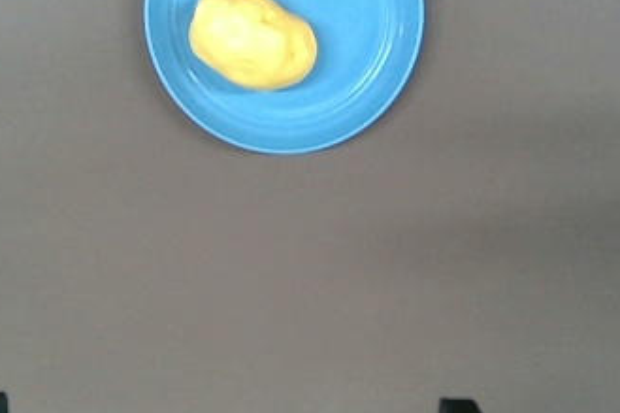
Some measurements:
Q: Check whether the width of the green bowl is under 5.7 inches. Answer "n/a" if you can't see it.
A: n/a
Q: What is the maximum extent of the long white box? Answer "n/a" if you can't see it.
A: n/a
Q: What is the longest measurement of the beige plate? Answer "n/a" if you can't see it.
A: n/a
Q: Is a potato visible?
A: Yes
